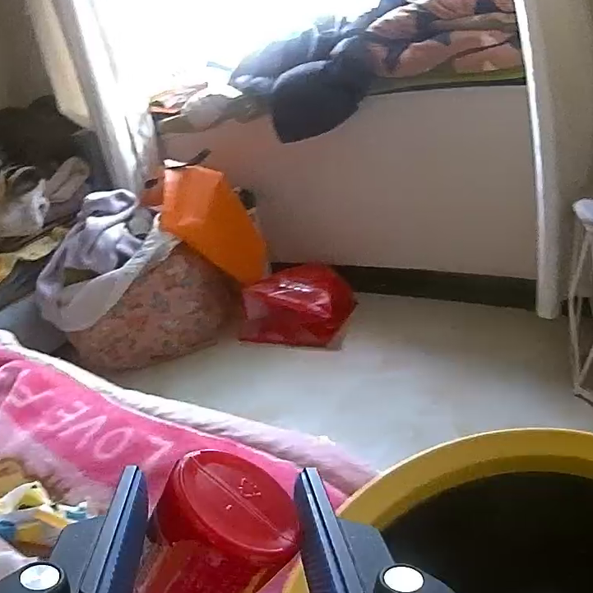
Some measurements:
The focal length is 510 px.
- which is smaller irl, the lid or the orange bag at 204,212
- the lid
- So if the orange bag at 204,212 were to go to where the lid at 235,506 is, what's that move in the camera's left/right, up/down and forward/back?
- 2.1 inches to the right, 18.5 inches down and 54.2 inches back
